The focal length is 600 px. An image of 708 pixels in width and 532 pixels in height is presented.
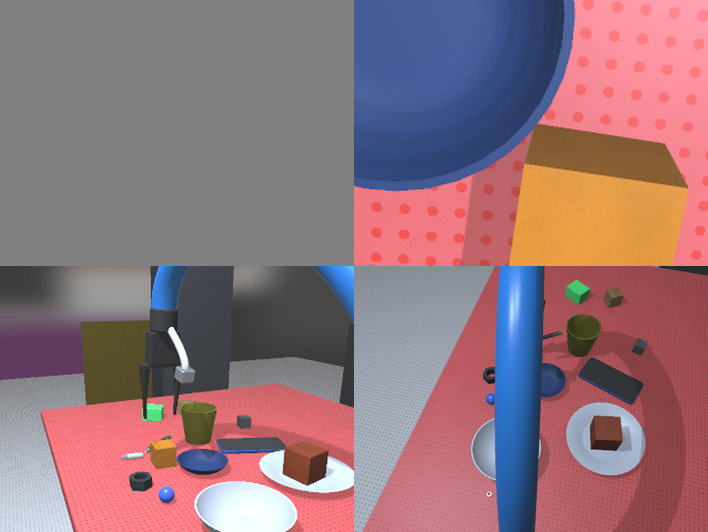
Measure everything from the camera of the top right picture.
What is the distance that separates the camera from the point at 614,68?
0.642ft

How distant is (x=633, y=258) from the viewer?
164 mm

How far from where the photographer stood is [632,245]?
0.534 feet

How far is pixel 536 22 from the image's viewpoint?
7.16 inches

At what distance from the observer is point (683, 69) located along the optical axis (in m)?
0.194

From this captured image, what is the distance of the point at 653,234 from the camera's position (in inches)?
6.36
